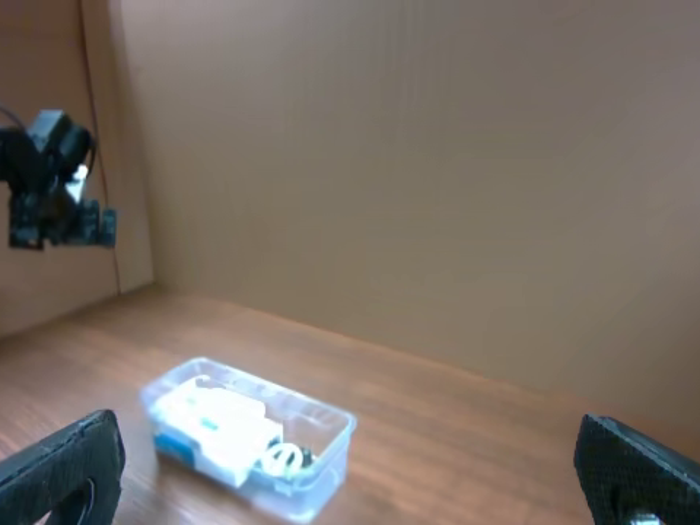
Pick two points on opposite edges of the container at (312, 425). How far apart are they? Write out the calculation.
True span ~ 32.7 cm
Edges: (140, 395), (344, 477)
Apparent span = sqrt((344 - 140)**2 + (477 - 395)**2) = 220 px
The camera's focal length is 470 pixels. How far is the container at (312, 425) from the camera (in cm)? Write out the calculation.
Distance from the camera = focal length * true span / apparent span = 470 * 32.7 / 220 = 69.9 cm
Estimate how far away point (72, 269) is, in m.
1.179
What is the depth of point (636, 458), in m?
0.077
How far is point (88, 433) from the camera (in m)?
0.082
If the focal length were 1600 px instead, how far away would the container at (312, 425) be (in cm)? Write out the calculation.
Distance from the camera = focal length * true span / apparent span = 1600 * 32.7 / 220 = 237.8 cm
